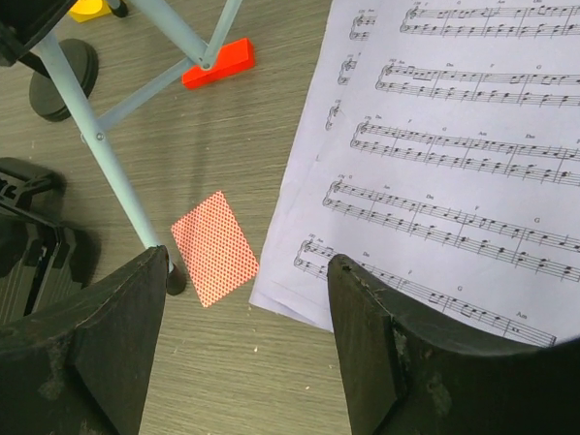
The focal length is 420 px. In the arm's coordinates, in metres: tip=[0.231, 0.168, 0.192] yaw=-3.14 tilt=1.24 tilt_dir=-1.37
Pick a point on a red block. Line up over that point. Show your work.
Red block: pixel (235, 56)
Where the gripper would land: (370, 306)
Offset right in the image ≈ -0.104 m
Offset up in the image ≈ 0.235 m
Image right, in the arm's axes = (cos(yaw), sin(yaw)) = (cos(-3.14), sin(-3.14)) = (-1.000, -0.002)
Image up, in the arm's axes = (-sin(yaw), cos(yaw)) = (0.002, -1.000)
Move = offset right × image right + offset up × image up = -0.104 × (-1.000, -0.002) + 0.235 × (0.002, -1.000) = (0.104, -0.235) m
Goal = tip + move = (0.231, 0.168) + (0.104, -0.235) = (0.335, -0.067) m
Length of the move = √(0.104² + (-0.235)²) = 0.257 m
Lined up before moving (within 0.02 m)? 0.257 ≥ 0.02, so no
